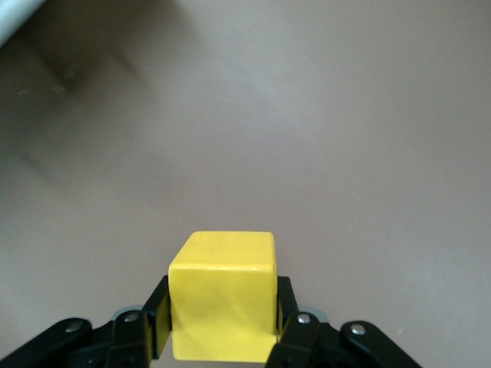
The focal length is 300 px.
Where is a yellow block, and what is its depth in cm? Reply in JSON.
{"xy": [222, 307], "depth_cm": 13.3}
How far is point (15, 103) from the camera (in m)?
0.36
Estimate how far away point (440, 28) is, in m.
0.33
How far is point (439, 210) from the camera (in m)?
0.33
